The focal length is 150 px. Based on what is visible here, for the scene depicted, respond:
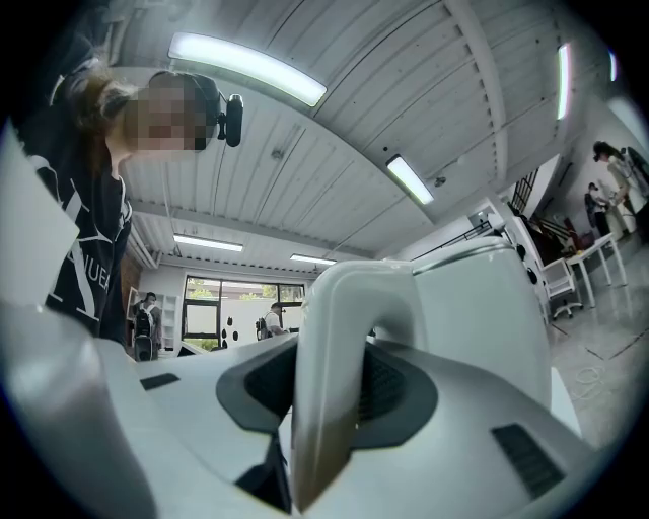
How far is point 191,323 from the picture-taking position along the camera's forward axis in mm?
2906

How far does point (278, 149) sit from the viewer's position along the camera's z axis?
147.4 centimetres

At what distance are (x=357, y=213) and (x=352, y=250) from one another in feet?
4.491

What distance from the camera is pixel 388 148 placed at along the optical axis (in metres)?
1.607

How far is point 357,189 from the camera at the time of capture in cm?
219.5

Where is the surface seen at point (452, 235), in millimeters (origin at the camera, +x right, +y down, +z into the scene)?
(5719, -1066, 5755)

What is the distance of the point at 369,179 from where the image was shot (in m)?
2.058

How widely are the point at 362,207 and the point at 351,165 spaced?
88.0 cm

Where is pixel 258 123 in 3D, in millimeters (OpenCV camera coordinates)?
(-685, -1364, 1157)

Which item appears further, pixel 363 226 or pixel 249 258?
pixel 249 258

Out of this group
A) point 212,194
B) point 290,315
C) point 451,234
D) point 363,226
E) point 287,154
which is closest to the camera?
point 287,154

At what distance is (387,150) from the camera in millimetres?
1632

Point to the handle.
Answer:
(335, 345)

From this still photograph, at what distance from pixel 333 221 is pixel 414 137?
1875 millimetres

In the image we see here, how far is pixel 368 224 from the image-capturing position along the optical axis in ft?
10.101

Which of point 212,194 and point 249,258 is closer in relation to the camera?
point 212,194

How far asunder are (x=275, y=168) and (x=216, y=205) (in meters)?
1.119

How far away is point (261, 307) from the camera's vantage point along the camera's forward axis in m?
4.189
